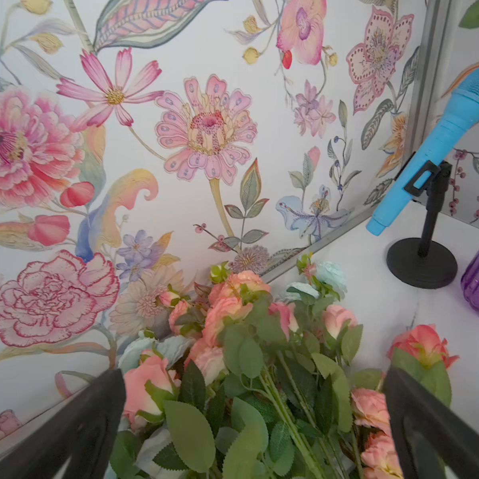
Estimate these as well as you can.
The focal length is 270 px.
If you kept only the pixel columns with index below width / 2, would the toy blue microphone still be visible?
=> no
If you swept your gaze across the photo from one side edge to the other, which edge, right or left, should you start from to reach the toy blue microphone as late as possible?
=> left
